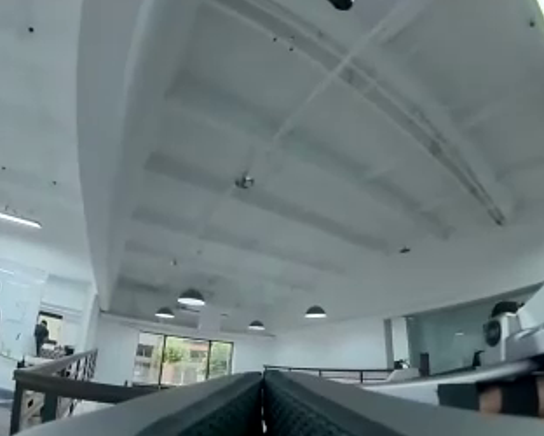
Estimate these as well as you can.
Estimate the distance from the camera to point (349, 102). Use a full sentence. The estimated depth of point (349, 102) from the camera is 8.7 feet.
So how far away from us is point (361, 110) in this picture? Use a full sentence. Point (361, 110) has a depth from the camera of 8.9 feet.
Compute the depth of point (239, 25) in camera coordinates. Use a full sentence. The distance from the camera to point (239, 25) comes out to 6.6 feet.
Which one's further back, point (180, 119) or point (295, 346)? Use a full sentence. Of the pair point (180, 119) and point (295, 346), the one farther out is point (295, 346).
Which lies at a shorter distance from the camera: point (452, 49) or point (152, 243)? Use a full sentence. Of point (452, 49) and point (152, 243), nearest the camera position is point (452, 49).
